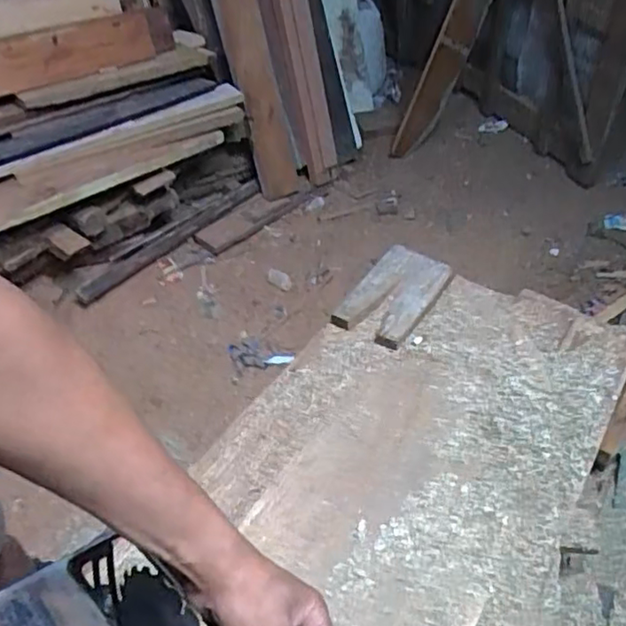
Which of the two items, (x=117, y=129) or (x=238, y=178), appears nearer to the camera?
(x=117, y=129)

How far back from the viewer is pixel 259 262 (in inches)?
78.17

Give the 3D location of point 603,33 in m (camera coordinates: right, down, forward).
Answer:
(1.016, -0.983, 2.067)

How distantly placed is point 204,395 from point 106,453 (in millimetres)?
1253

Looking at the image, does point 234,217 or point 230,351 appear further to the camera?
point 234,217

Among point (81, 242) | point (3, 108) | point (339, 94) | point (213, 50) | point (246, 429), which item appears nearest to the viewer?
point (246, 429)

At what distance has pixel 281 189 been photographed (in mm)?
2233

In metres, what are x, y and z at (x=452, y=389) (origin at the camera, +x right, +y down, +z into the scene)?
(0.195, 0.107, 0.858)

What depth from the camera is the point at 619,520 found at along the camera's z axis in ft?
3.655

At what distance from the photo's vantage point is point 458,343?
92.6cm

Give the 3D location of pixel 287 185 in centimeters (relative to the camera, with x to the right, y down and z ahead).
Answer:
(-8.4, -44.8, 222.0)

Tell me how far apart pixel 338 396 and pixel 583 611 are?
1.396ft

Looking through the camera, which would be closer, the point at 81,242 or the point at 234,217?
the point at 81,242

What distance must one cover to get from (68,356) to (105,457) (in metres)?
0.073

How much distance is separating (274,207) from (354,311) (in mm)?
1255

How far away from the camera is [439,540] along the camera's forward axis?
70.3 centimetres

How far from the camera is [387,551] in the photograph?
0.698 m

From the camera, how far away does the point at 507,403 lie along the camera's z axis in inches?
32.68

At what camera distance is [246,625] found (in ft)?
1.501

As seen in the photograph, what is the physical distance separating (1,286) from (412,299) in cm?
66.9

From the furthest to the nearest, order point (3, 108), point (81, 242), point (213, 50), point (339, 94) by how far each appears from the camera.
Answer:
point (339, 94), point (213, 50), point (81, 242), point (3, 108)

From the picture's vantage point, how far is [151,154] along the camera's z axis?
5.913 ft

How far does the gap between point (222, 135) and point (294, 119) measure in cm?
29.4
